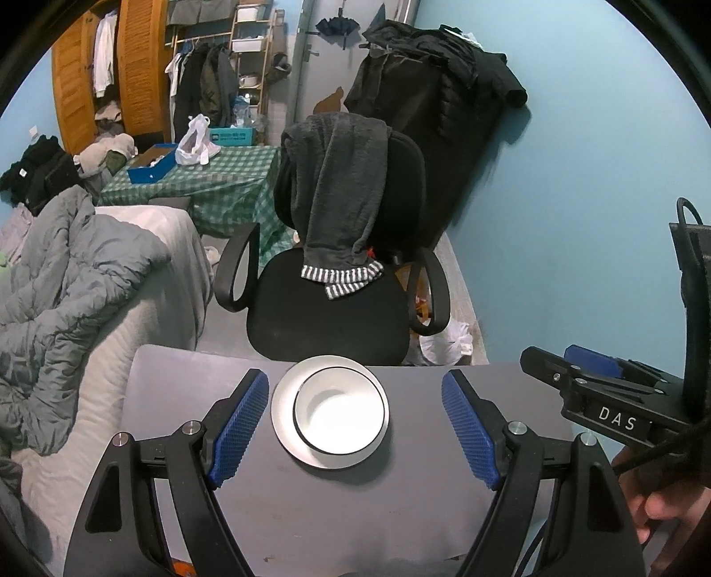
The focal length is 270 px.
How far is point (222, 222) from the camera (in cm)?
132.0
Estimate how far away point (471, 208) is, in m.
0.974
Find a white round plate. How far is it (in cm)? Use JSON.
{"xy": [285, 391], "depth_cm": 36.7}
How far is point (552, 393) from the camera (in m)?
0.503
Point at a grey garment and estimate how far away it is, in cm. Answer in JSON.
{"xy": [337, 153], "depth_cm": 65.1}
